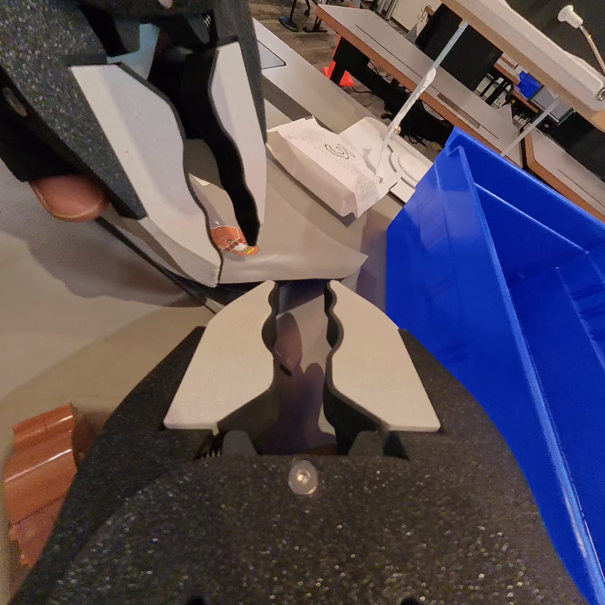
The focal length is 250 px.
As for pixel (417,131) and pixel (414,39), the farther away is pixel (414,39).
As for pixel (301,263) and pixel (443,260), the farther away is pixel (301,263).
As for pixel (293,436) and pixel (370,161), the farther away is pixel (370,161).
